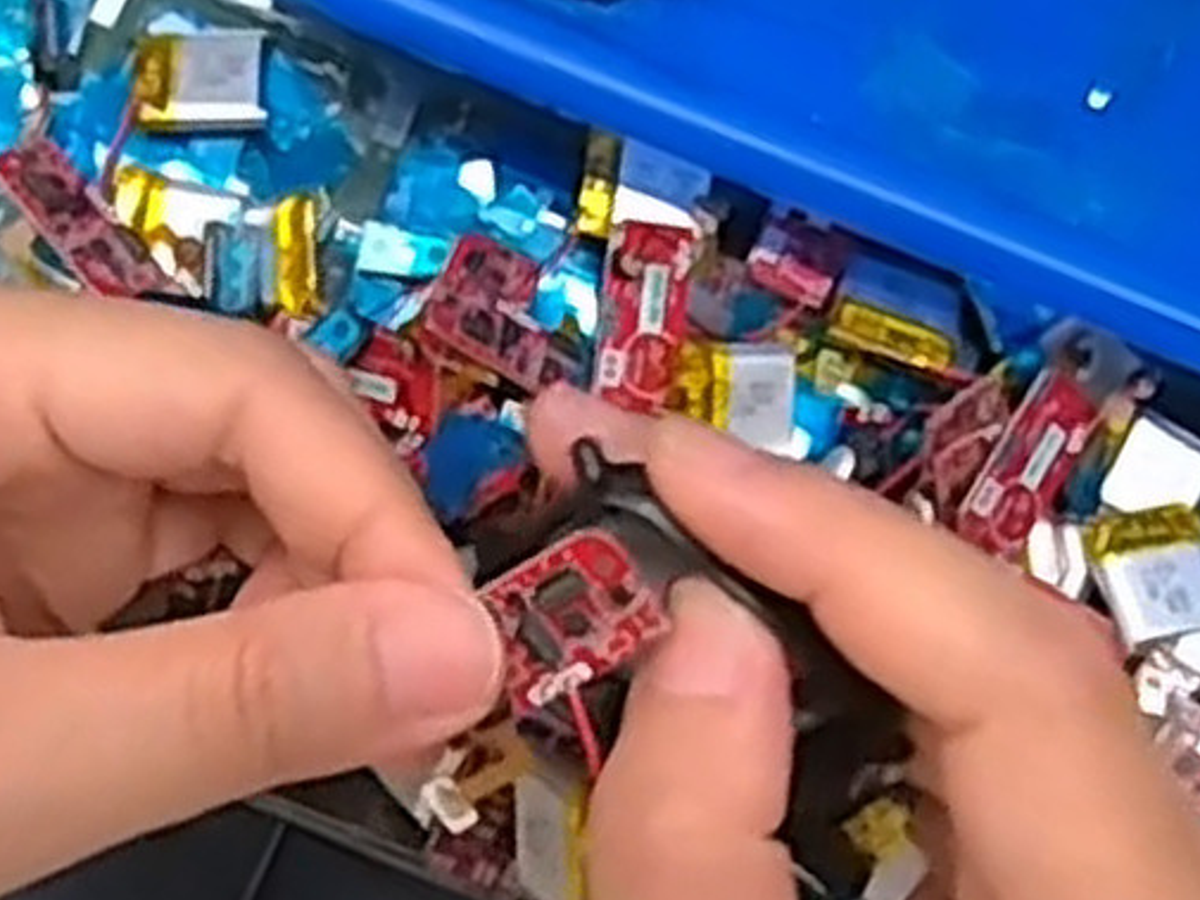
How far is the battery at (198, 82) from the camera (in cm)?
27.6
